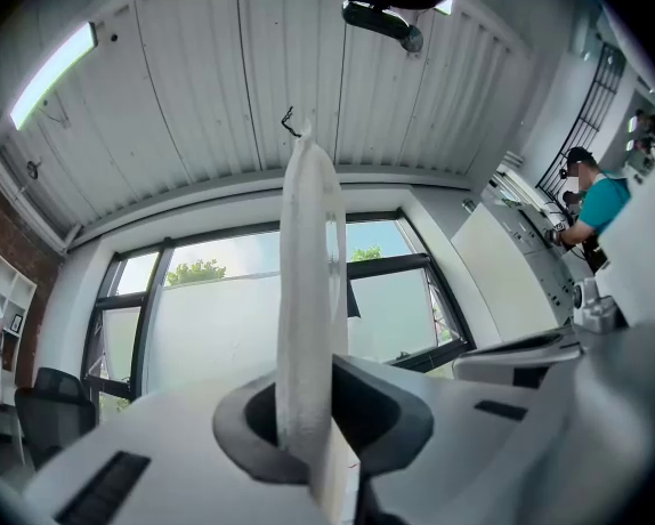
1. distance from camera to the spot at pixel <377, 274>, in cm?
138.8 cm
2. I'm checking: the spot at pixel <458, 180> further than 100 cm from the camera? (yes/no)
yes
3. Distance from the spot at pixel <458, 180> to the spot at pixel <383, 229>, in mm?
1237 mm
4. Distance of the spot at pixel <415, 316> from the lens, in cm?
127.0 cm
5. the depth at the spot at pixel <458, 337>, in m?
1.114 m
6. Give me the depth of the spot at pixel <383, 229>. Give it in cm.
174.8 cm
